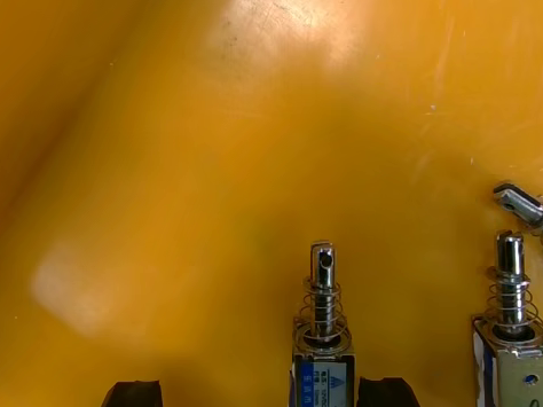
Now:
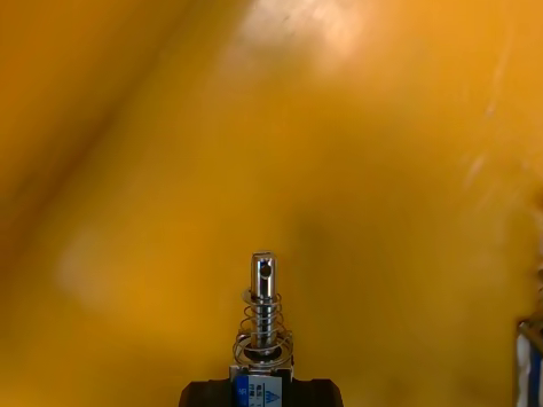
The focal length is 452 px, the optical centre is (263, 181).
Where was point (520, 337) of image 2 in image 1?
[475, 335]
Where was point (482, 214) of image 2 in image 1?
[431, 212]
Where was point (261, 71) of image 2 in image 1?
[204, 77]
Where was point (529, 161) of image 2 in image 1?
[475, 156]
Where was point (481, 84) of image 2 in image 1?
[422, 81]
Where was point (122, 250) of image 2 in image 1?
[79, 256]
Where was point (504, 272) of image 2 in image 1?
[457, 269]
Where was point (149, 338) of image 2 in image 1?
[110, 342]
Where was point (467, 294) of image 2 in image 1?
[421, 291]
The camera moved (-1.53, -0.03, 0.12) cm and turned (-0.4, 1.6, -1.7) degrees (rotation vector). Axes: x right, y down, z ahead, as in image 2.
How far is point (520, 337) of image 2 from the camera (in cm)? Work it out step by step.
In image 1: (475, 335)
Lens distortion: small
With the camera's turn undone = (475, 335) rotated by (0.4, -1.6, 1.7) degrees = (455, 336)
Disparity in x = 455 - 520 = -65 px
Pixels from centre = 455 - 263 = 192 px
Depth = (focal length * move right - pixels from centre * move ahead) / disparity = (452 * (-1.53) - 192 * 0.12) / (-65) = (-691.56 - 23.04) / (-65) = -714.6 / (-65) = 11.0 cm
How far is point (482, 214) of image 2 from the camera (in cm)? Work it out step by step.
In image 1: (431, 212)
Lens distortion: small
With the camera's turn undone = (431, 212) rotated by (0.4, -1.6, 1.7) degrees = (416, 213)
Disparity in x = 416 - 482 = -66 px
Pixels from centre = 416 - 263 = 153 px
Depth = (focal length * move right - pixels from centre * move ahead) / disparity = (452 * (-1.53) - 153 * 0.12) / (-66) = (-691.56 - 18.36) / (-66) = -709.92 / (-66) = 10.8 cm
